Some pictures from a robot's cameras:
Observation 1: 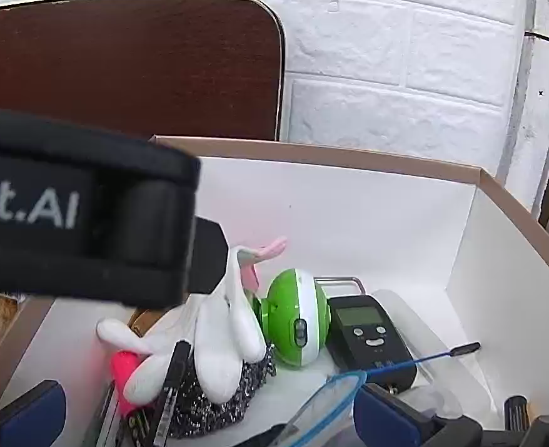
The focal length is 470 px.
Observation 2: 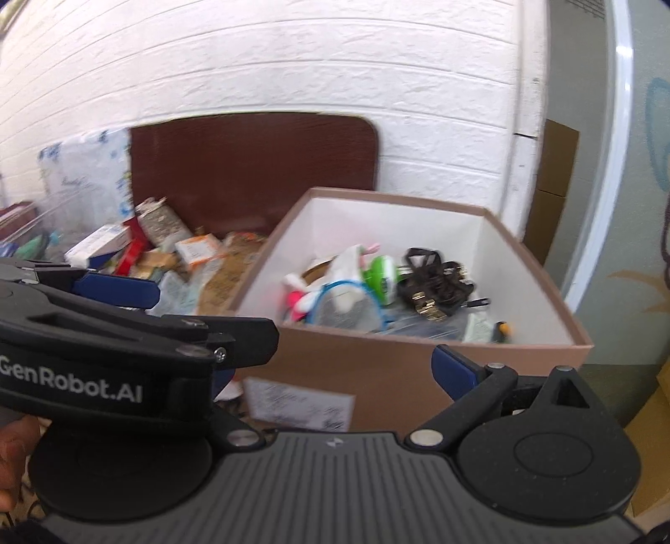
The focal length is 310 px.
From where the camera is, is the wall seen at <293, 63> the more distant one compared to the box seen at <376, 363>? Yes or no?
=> Yes
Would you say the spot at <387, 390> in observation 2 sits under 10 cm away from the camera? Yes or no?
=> No
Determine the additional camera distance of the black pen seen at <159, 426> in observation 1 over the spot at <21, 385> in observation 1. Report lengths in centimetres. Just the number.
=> 5.5
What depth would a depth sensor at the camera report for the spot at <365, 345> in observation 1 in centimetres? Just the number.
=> 28.9
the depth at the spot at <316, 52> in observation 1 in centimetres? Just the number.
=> 37.1
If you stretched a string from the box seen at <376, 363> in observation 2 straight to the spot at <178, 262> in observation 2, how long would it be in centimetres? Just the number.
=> 40.8
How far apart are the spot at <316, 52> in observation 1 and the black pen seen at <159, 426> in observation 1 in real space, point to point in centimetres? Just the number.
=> 30.7
